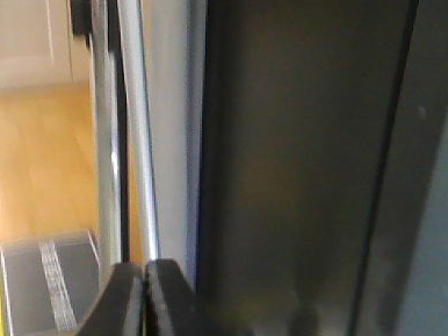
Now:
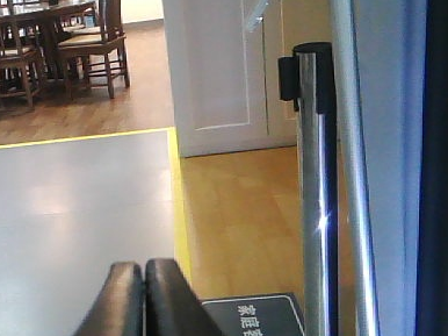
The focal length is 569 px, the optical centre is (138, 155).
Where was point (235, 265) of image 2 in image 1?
[37, 204]
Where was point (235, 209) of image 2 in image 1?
[37, 148]
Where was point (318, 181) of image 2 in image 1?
[109, 123]
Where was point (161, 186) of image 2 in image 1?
out of view
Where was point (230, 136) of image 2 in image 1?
[33, 72]
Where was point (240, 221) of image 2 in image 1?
[43, 159]
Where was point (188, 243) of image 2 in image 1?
out of view
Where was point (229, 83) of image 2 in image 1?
[30, 16]
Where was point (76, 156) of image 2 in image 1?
out of view
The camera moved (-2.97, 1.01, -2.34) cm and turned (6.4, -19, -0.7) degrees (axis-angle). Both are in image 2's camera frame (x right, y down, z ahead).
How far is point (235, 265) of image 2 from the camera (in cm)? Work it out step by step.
Match in image 1: (37, 204)
Lens distortion: small
Corrected for the turn = (37, 204) rotated by (-6.4, 19, 0.7) degrees = (227, 269)
Disparity in x = 227 - 235 = -8 px, too small to triangulate
Depth by eye ~ 193.2 cm
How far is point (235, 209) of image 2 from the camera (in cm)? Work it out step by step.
Match in image 1: (37, 148)
Lens distortion: small
Corrected for the turn = (37, 148) rotated by (-6.4, 19, 0.7) degrees = (227, 212)
Disparity in x = 227 - 235 = -8 px, too small to triangulate
Depth by eye ~ 231.8 cm
